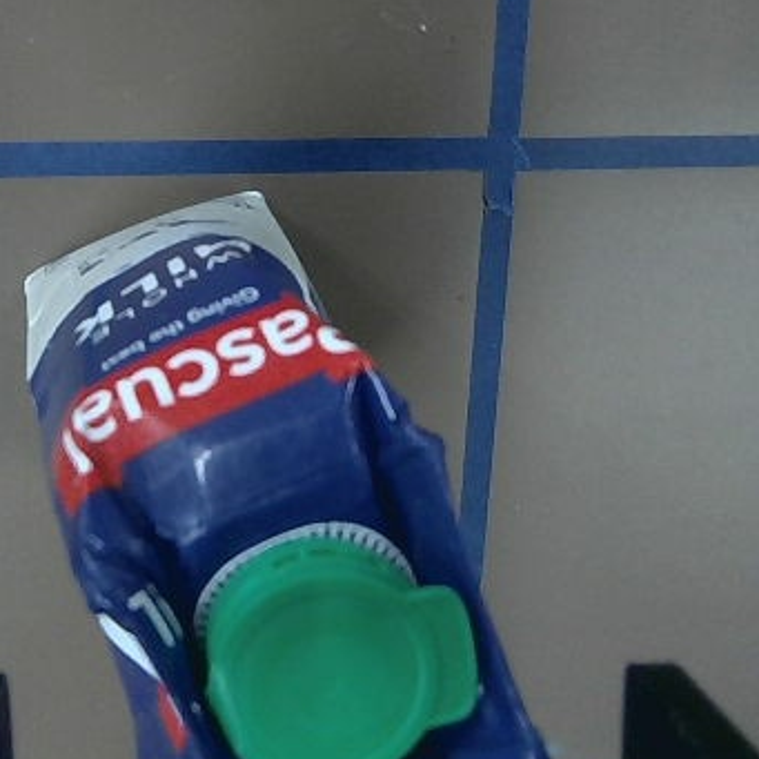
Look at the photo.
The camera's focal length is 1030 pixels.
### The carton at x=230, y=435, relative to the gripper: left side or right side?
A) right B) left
B)

